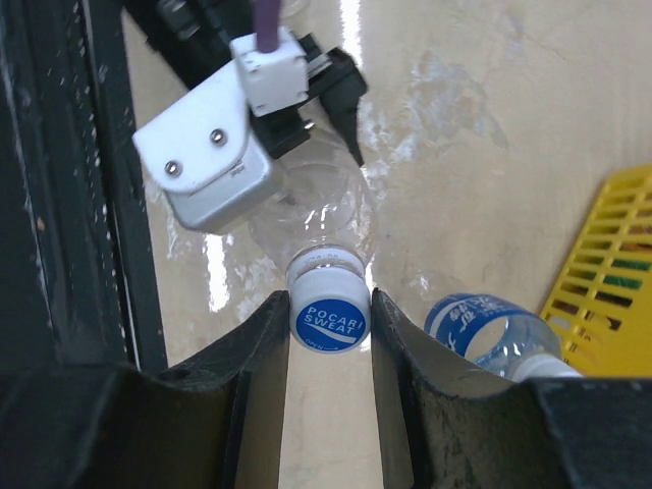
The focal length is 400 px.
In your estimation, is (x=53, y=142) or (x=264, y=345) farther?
(x=53, y=142)

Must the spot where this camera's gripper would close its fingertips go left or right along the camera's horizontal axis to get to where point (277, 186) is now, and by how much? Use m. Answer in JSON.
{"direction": "left", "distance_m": 0.019}

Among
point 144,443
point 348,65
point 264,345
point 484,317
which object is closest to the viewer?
point 144,443

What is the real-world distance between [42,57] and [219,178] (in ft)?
1.039

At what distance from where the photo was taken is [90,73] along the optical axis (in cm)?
34.2

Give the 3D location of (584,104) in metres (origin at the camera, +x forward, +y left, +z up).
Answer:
(0.378, -0.238, 0.139)

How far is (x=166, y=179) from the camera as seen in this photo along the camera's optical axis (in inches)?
5.52

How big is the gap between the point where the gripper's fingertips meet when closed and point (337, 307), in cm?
1.4

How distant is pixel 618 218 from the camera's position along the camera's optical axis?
1.124 ft

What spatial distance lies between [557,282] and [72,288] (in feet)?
1.486

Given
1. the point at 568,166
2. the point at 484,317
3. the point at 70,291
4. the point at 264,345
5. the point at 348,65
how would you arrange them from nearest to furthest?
the point at 264,345 → the point at 348,65 → the point at 484,317 → the point at 70,291 → the point at 568,166

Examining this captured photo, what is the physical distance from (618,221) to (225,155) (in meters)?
0.341

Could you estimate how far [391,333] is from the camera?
101 mm

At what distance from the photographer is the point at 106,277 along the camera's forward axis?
0.361 metres

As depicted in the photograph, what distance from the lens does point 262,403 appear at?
0.285 feet

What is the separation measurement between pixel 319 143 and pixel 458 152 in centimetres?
23.0

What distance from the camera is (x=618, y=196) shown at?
0.349m

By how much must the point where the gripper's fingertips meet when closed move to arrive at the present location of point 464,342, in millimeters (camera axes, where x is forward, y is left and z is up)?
(85, -78, -36)

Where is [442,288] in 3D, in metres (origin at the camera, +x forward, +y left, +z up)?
(0.390, -0.106, -0.037)

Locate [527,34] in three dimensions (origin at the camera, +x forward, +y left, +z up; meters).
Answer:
(0.365, -0.178, 0.200)

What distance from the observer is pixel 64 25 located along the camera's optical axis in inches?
13.19

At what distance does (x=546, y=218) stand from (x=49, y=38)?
475 millimetres

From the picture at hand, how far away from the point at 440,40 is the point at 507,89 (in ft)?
0.254

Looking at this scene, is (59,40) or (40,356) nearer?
(59,40)

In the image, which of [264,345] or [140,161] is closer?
[264,345]

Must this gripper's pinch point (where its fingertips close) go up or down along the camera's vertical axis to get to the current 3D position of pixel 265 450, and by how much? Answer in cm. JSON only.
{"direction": "down", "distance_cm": 2.8}

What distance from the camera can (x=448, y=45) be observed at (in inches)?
14.23
